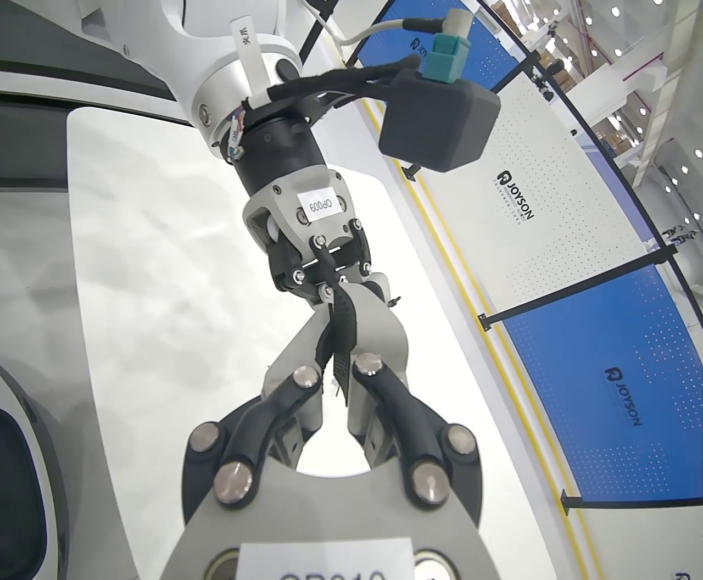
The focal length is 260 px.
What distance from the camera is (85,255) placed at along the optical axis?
0.789ft

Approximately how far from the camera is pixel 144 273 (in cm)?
26.6

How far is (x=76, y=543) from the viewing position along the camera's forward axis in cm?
43.7

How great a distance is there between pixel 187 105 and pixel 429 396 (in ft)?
1.570

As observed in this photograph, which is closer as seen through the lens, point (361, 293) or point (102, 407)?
point (361, 293)

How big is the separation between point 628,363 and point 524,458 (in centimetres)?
83.0

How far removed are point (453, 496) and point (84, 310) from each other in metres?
0.303

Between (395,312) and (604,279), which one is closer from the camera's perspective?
(395,312)

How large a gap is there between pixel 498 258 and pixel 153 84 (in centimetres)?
176.0

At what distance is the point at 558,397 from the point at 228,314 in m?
2.090

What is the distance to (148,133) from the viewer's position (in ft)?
1.080

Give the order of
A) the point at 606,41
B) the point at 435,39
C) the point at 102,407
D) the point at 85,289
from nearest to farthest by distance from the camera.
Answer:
the point at 435,39, the point at 102,407, the point at 85,289, the point at 606,41

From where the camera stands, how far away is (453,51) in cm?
9.1

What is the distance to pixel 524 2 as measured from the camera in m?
4.316

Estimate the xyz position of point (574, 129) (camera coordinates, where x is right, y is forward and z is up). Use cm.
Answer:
(120.8, 130.5, 80.5)

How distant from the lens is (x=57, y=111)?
0.714 meters

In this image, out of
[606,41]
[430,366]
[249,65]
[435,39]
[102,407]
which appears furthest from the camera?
[606,41]

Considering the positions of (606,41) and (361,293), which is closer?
(361,293)

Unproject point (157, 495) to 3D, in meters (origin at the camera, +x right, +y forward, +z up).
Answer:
(-0.150, 0.205, -0.171)

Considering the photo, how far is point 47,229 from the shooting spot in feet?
2.053

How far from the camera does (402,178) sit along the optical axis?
185.1 centimetres

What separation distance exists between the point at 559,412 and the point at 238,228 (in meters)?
2.182

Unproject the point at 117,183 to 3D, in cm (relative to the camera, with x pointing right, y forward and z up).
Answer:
(-24.9, 28.3, 10.9)
